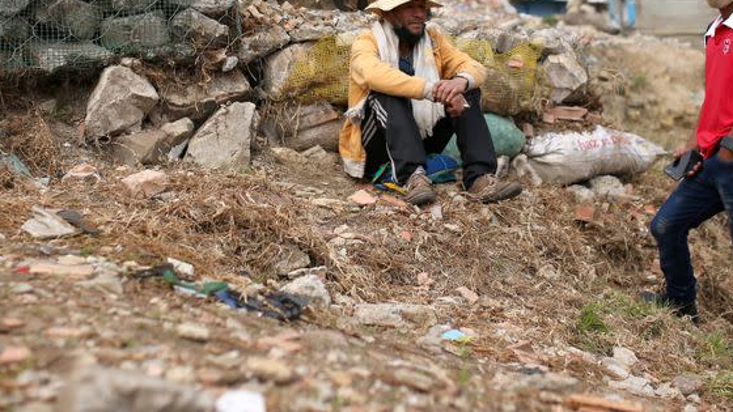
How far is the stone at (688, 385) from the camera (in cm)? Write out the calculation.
Edges: (671, 383), (704, 383)
Actual size: about 12.5 cm
Size in the image = 704 - 671 = 33 px
Focal length: about 800 px
Distance = focal length * actual size / size in the image = 800 * 12.5 / 33 = 303.0 cm
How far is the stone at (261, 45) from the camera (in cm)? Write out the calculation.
Edges: (237, 55), (288, 33)
Actual size: about 37.6 cm
Size in the image = sqrt((288 - 237)^2 + (55 - 33)^2) = 56 px
Distance = focal length * actual size / size in the image = 800 * 37.6 / 56 = 537.1 cm
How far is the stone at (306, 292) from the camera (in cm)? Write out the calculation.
Edges: (287, 282), (330, 303)
Actual size: about 19.1 cm
Size in the image = sqrt((330 - 287)^2 + (303 - 282)^2) = 48 px
Distance = focal length * actual size / size in the image = 800 * 19.1 / 48 = 318.3 cm
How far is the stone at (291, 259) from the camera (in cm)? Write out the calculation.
Edges: (273, 265), (311, 265)
Actual size: about 17.0 cm
Size in the image = 311 - 273 = 38 px
Distance = focal length * actual size / size in the image = 800 * 17.0 / 38 = 357.9 cm
